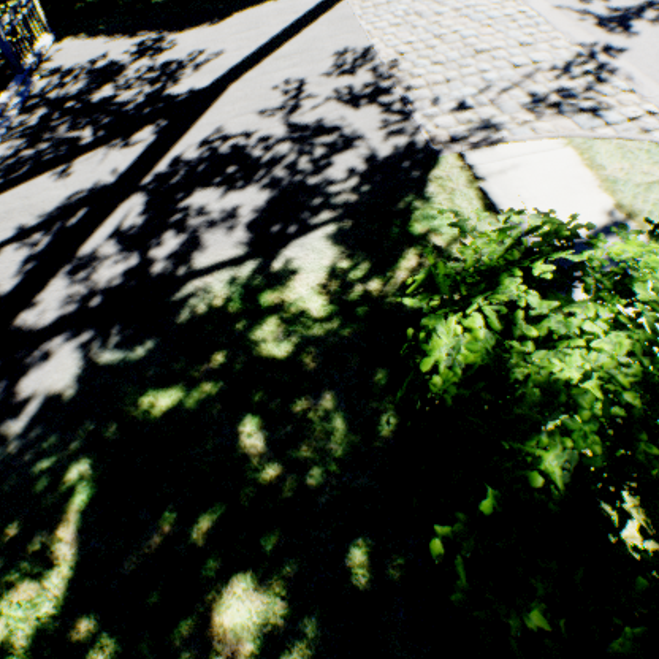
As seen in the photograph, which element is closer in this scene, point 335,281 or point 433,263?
point 433,263

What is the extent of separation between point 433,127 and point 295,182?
231 cm

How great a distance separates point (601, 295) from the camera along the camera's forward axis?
8.72 feet

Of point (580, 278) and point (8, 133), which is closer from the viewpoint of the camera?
point (580, 278)

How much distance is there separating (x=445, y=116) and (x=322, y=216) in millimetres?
2842

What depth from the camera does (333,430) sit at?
4577 mm

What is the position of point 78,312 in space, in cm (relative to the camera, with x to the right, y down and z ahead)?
(-296, -21, 577)

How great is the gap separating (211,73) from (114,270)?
18.5 ft

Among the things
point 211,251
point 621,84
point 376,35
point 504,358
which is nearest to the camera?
point 504,358

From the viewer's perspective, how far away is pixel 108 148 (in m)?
8.15

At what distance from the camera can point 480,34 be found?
30.0ft

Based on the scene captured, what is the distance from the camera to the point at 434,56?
886 cm

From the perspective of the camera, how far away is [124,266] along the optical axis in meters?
6.19

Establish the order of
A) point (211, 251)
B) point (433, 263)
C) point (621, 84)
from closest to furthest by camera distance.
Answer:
point (433, 263) < point (211, 251) < point (621, 84)

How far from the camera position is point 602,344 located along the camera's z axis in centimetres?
241

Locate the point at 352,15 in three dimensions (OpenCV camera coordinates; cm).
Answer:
(51, -712, 1074)

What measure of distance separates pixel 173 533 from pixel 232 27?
11.3m

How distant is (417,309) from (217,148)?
452cm

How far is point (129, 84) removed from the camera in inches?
383

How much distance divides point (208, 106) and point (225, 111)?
1.50 ft

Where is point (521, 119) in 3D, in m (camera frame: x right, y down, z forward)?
(2.76, -3.05, 7.21)

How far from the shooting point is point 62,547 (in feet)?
13.7

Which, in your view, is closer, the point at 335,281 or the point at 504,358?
the point at 504,358
